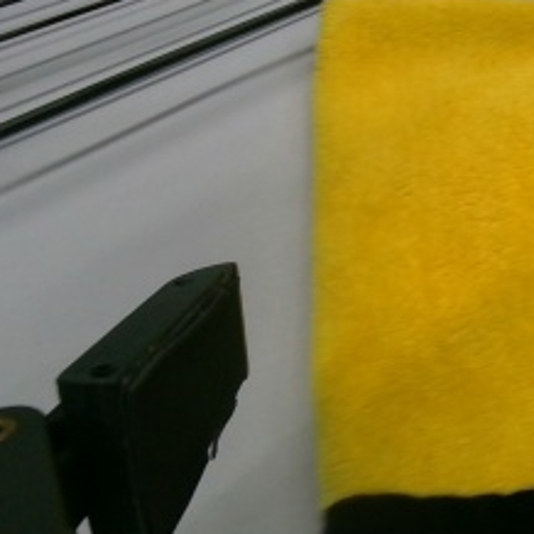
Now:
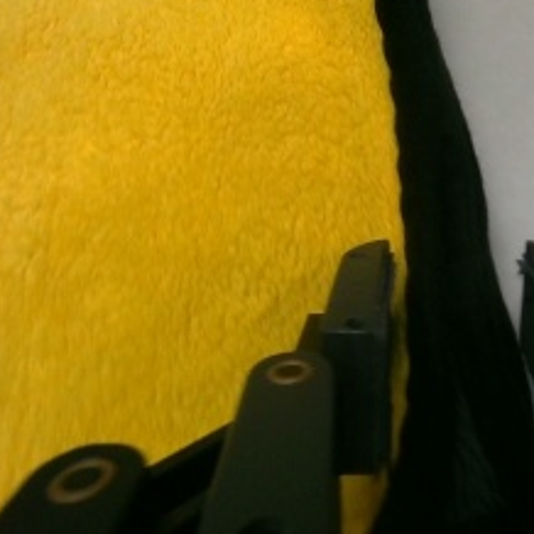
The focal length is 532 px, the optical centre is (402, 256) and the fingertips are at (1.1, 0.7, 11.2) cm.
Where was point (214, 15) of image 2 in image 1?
out of view
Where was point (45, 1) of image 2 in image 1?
[453, 85]
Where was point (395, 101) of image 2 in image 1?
out of view
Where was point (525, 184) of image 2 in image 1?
out of view
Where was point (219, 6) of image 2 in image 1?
out of view
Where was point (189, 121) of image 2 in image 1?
out of view
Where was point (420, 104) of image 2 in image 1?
out of view
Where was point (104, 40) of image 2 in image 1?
[506, 116]
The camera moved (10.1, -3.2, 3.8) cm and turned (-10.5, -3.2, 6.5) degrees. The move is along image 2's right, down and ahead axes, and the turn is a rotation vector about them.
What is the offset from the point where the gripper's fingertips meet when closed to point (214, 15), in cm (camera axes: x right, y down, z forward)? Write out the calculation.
In image 1: out of view, so can't triangulate
Depth by eye ≈ 11.7 cm
Right of the camera = (x - centre x) * depth / focal length = (214 - 402) * 11.7 / 532 = -4.1 cm
Down from the camera = (y - centre y) * depth / focal length = (15 - 256) * 11.7 / 532 = -5.3 cm
From the fingertips = (right, down, depth) - fingertips = (-4.1, -5.3, 11.7) - (1.1, 0.7, 11.2) = (-5.2, -6.0, 0.5) cm
Would the fingertips close on that exact spot? no
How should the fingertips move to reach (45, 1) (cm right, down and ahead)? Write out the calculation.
In image 1: (453, 85)
Lens distortion: small
With the camera's turn undone = (453, 85) rotated by (10.5, 3.2, -6.5) degrees = (461, -39)
Parallax in x = 461 - 45 = 416 px
Pixels from centre = 461 - 402 = 59 px
Depth = (focal length * move right - pixels from centre * move ahead) / parallax = (532 * 10.1 - 59 * 3.8) / 416 = (5373.2 - 224.2) / 416 = 5149 / 416 = 12.4 cm
Right of the camera = (x - centre x) * depth / focal length = (45 - 402) * 12.4 / 532 = -8.3 cm
Down from the camera = (y - centre y) * depth / focal length = (1 - 256) * 12.4 / 532 = -5.9 cm
From the fingertips = (right, down, depth) - fingertips = (-8.3, -5.9, 12.4) - (1.1, 0.7, 11.2) = (-9.4, -6.6, 1.2) cm
Would the fingertips close on that exact spot? no
